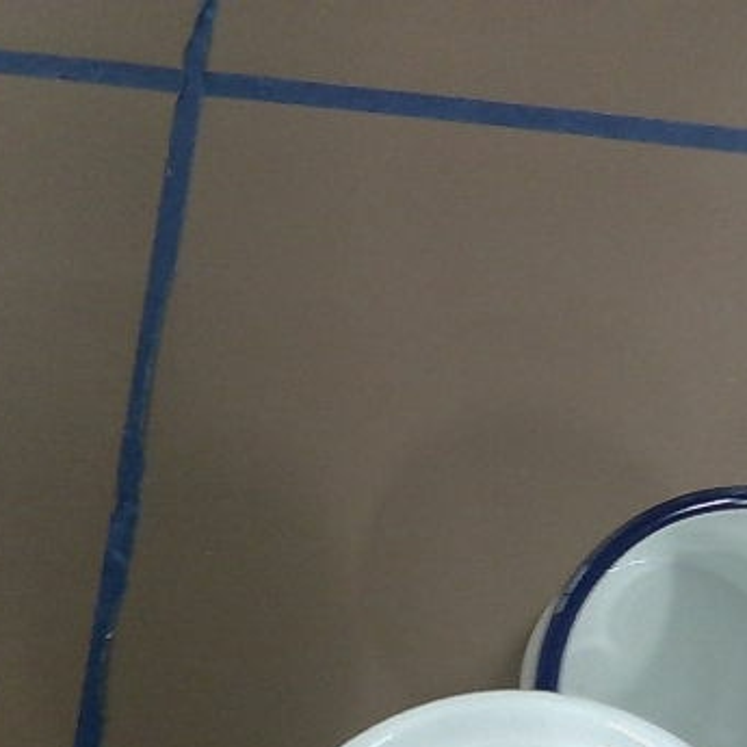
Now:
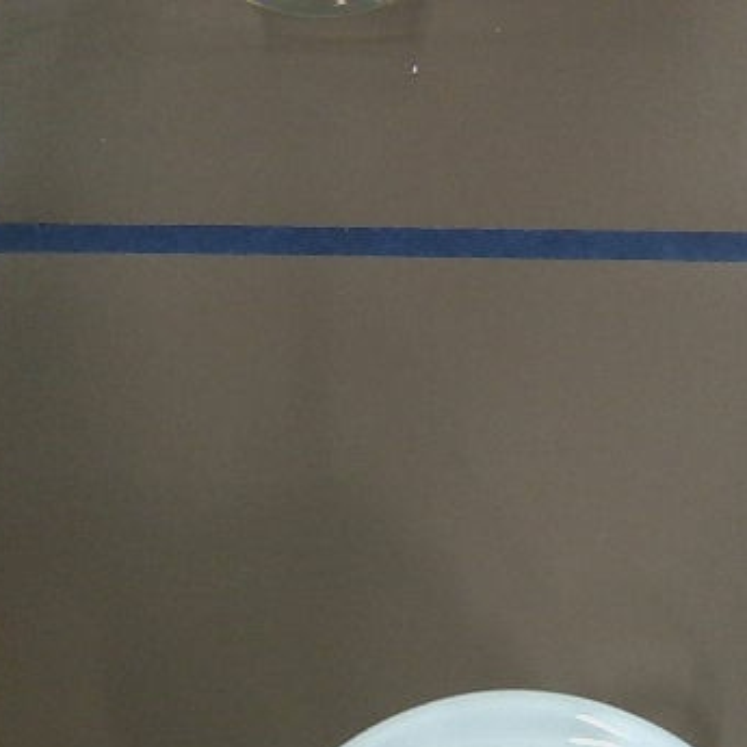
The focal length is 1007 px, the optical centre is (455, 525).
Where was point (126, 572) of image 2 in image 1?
[327, 379]
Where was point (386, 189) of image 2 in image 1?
[565, 78]
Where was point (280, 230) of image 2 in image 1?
[473, 103]
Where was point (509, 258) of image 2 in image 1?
[667, 145]
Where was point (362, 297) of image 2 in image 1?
[541, 166]
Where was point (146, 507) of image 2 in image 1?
[346, 326]
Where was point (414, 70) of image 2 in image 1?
out of view
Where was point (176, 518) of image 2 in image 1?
[372, 337]
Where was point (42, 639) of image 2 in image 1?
[249, 430]
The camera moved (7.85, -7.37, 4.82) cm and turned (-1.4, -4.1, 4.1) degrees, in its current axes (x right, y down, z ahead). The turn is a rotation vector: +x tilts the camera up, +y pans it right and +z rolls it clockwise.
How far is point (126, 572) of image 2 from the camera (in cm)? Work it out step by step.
In image 1: (327, 379)
Lens distortion: small
With the camera's turn undone = (327, 379) rotated by (1.4, 4.1, -4.1) degrees = (388, 362)
Shift in x = 388 - 126 = 262 px
Pixels from centre = 388 - 455 = -67 px
Depth = (focal length · move right - pixels from centre · move ahead) / shift = (1007 · 7.85 - (-67) · 4.82) / 262 = (7904.95 - (-322.94)) / 262 = 8227.89 / 262 = 31.4 cm
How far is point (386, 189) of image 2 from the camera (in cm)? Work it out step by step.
In image 1: (565, 78)
Lens distortion: small
With the camera's turn undone = (565, 78) rotated by (1.4, 4.1, -4.1) degrees = (606, 34)
Shift in x = 606 - 386 = 220 px
Pixels from centre = 606 - 455 = 151 px
Depth = (focal length · move right - pixels from centre · move ahead) / shift = (1007 · 7.85 - 151 · 4.82) / 220 = (7904.95 - 727.82) / 220 = 7177.13 / 220 = 32.6 cm
